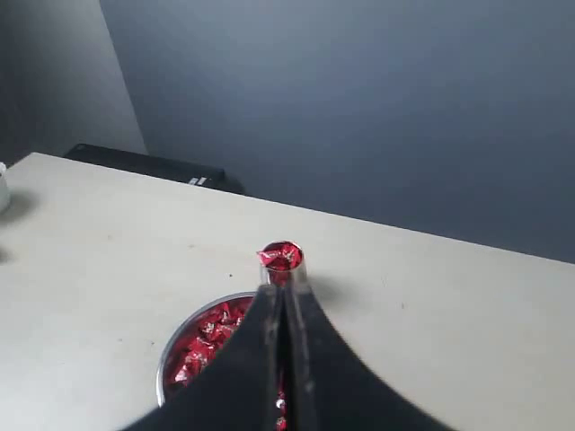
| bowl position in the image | (173, 343) |
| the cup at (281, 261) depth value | 65.2 centimeters. |
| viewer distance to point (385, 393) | 6.9 centimeters. |
